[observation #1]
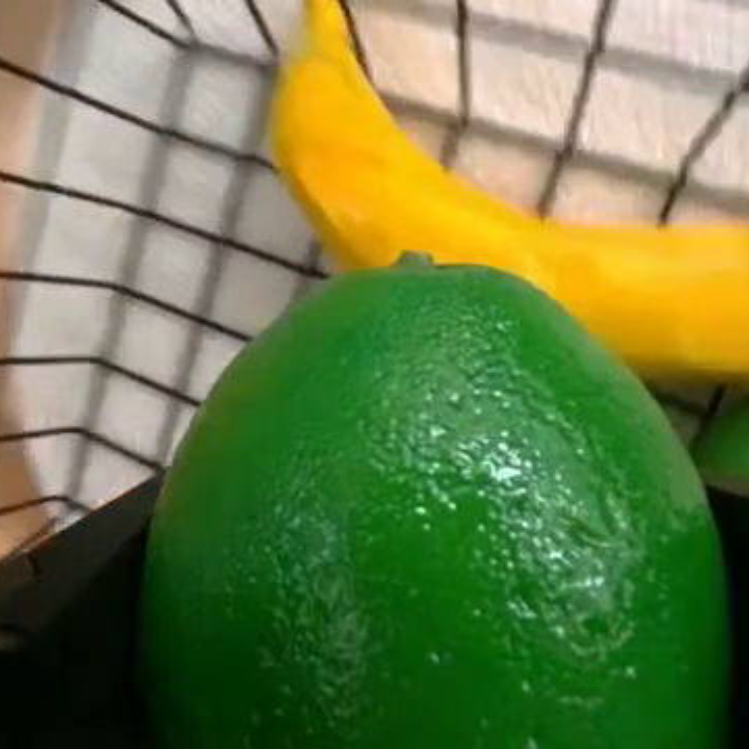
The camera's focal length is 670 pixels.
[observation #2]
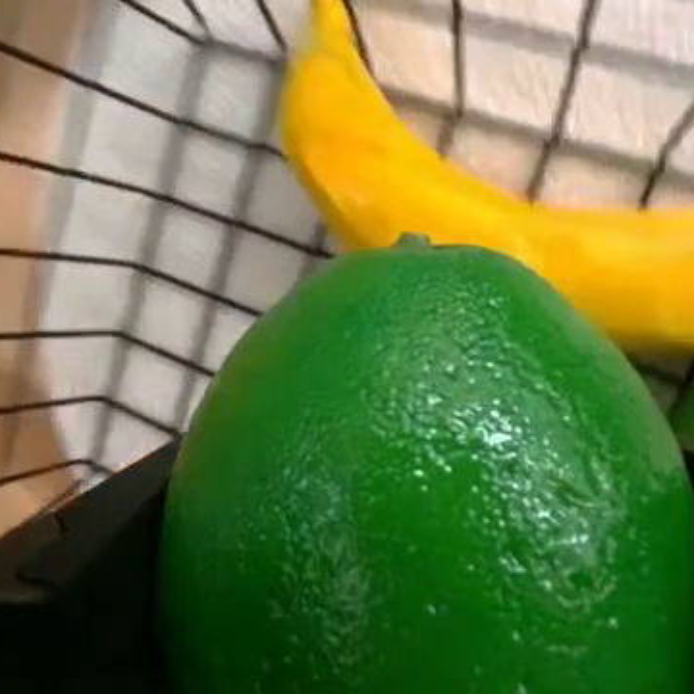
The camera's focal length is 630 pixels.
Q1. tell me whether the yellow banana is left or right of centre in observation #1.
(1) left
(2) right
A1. (2)

